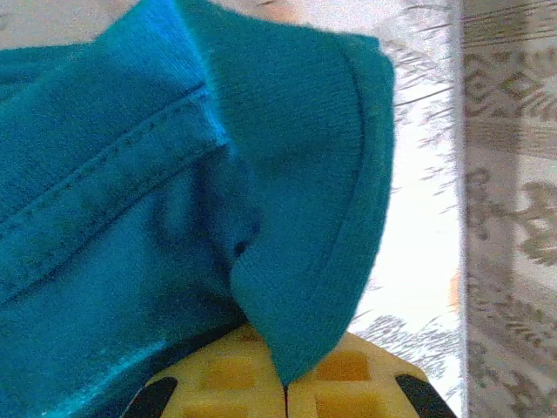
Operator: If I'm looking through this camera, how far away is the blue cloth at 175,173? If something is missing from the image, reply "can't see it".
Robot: Roughly 7.8cm.
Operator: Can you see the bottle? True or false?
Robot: False.
